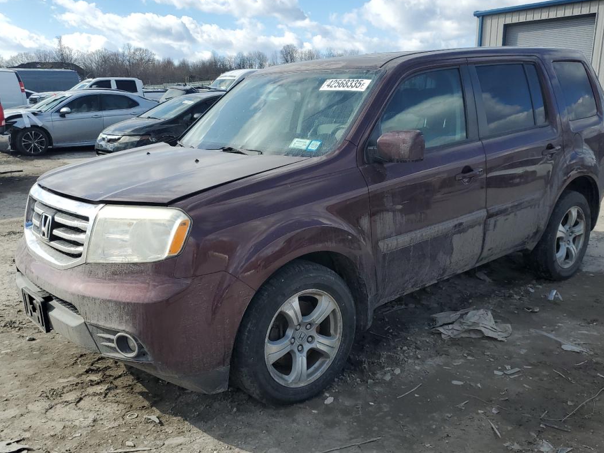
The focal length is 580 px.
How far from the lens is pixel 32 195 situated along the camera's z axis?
3476mm

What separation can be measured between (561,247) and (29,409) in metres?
4.31

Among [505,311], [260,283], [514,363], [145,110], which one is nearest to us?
[260,283]

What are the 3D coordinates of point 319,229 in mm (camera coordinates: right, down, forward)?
(90, 15, 3088)

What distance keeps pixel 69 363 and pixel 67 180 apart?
121 cm

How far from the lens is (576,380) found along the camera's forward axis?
11.5 feet

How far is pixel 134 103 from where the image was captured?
15.5 metres

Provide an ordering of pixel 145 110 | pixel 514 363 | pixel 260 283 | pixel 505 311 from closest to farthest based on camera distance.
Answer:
pixel 260 283
pixel 514 363
pixel 505 311
pixel 145 110

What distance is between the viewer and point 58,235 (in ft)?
10.1

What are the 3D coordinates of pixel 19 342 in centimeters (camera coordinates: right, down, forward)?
(-195, 80, 402)

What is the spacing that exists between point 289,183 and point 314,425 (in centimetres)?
128

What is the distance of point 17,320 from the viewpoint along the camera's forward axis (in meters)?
4.38

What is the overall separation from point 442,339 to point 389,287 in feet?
2.43

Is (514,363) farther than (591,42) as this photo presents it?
No

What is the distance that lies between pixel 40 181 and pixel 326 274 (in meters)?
1.85

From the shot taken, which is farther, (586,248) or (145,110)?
(145,110)

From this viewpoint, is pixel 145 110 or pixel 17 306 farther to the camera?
pixel 145 110

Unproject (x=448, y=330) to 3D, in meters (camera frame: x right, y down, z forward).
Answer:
(1.04, 0.74, 4.13)

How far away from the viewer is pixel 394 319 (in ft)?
14.3

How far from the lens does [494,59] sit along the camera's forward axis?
14.3 ft

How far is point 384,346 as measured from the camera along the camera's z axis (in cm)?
392

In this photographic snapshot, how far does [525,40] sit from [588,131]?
14.9 meters

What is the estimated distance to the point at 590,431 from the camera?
2972 millimetres
